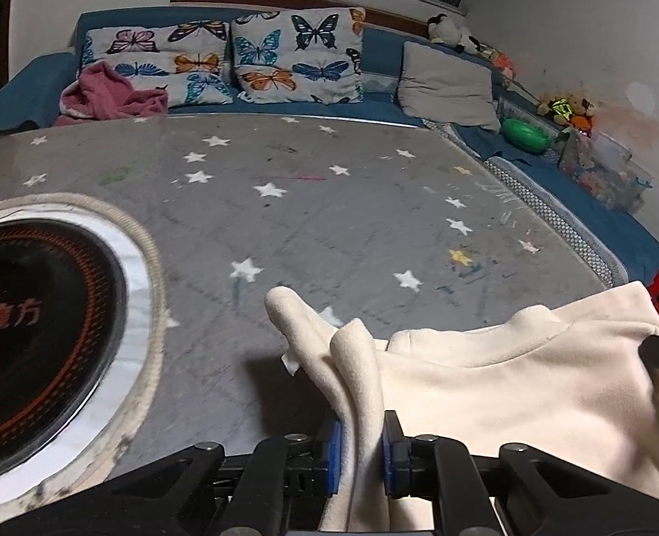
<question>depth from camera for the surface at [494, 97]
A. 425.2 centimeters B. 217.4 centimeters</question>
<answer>B</answer>
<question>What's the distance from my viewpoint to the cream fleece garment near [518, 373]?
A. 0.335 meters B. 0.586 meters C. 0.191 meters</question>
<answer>C</answer>
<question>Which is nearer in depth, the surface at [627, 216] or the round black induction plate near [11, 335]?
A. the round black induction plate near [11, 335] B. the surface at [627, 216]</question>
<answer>A</answer>
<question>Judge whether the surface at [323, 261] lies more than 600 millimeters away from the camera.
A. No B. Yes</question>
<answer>A</answer>
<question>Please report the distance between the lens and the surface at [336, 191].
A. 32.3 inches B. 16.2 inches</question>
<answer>B</answer>
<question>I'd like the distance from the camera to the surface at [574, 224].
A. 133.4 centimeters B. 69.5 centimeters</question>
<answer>A</answer>
